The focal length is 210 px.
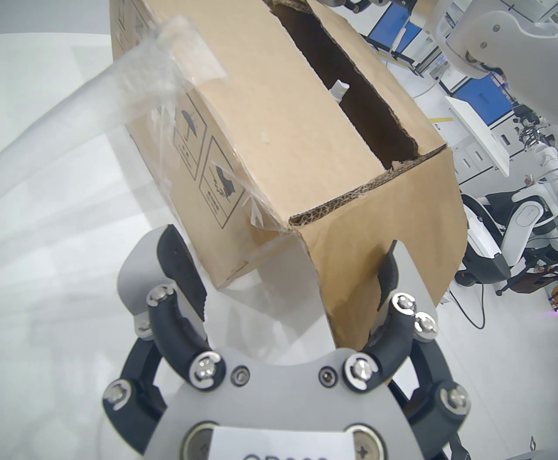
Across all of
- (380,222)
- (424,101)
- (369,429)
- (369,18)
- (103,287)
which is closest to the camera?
(369,429)

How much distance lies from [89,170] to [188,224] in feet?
0.407

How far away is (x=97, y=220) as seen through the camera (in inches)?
7.59

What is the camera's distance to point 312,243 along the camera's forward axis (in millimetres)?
92

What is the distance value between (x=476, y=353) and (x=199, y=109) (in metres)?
2.317

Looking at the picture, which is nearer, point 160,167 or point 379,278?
point 379,278

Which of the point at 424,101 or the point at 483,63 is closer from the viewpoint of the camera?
the point at 483,63

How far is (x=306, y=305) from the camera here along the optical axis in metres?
0.269

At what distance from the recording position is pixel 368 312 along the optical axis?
118 mm

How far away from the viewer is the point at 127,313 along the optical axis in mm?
178

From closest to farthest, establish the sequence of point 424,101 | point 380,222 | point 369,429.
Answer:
1. point 369,429
2. point 380,222
3. point 424,101

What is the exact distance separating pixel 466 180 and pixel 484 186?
22.4 centimetres

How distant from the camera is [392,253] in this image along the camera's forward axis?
0.349 ft

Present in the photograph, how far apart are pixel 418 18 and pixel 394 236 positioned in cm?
30.8

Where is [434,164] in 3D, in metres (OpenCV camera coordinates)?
(0.140, -0.061, 0.190)

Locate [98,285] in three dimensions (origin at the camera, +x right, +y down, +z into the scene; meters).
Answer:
(-0.164, 0.049, 0.176)

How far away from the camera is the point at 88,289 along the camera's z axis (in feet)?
0.562

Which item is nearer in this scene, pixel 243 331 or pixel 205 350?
pixel 205 350

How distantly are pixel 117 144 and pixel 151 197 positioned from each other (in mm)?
76

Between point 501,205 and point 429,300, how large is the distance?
2.288 meters

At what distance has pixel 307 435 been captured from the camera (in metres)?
0.045

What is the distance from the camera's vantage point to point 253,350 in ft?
0.712

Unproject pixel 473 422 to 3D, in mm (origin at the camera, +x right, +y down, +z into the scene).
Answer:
(1309, 1331, 1247)
